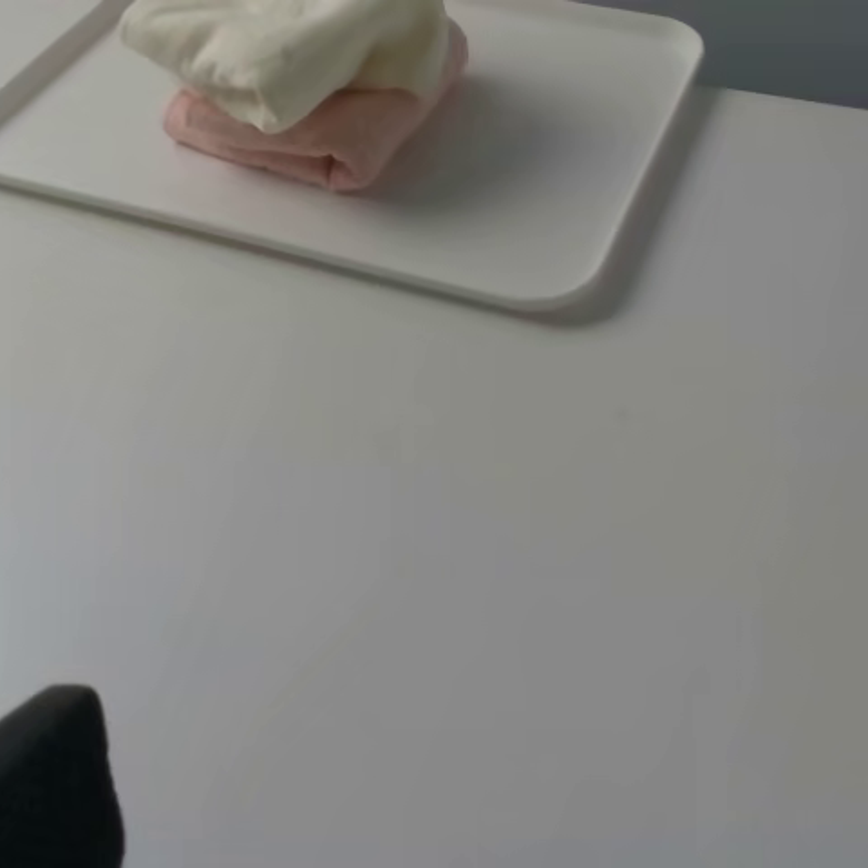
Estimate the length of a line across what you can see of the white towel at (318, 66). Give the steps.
Physical size ≈ 14.5 cm
Edges: (161, 66), (442, 66)
Size in pixels = 442 - 161 = 281 px
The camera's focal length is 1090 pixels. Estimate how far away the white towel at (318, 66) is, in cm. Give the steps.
Depth = focal length * physical size / size in pixels = 1090 * 14.5 / 281 = 56.2 cm
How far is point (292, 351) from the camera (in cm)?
51.3
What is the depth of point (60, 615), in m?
0.427
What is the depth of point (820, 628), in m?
0.413
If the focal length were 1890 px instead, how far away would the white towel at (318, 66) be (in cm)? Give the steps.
Depth = focal length * physical size / size in pixels = 1890 * 14.5 / 281 = 97.5 cm
